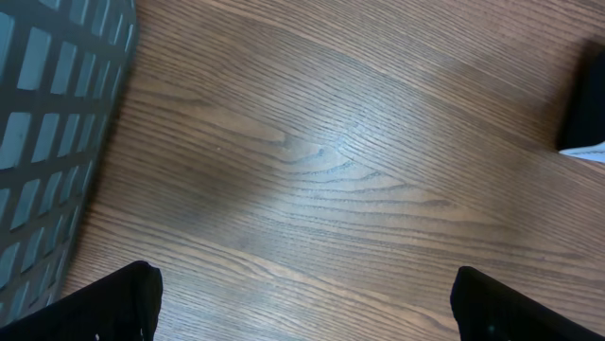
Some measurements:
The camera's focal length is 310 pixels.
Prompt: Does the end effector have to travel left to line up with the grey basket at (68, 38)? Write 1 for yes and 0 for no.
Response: 1

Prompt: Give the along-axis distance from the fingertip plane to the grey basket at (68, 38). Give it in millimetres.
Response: About 88 millimetres, forward only.

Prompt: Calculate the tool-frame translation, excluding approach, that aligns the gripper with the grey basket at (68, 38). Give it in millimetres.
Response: You'd move 112 millimetres left and 65 millimetres up.

